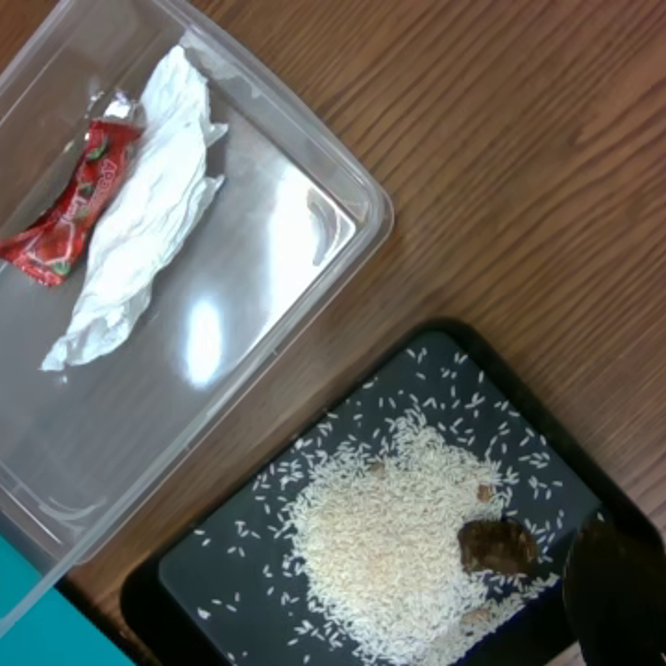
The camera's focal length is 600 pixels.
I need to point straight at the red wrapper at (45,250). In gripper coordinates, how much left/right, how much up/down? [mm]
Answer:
146 mm left, 38 mm down
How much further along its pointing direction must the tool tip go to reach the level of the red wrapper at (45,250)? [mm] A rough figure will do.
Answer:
287 mm
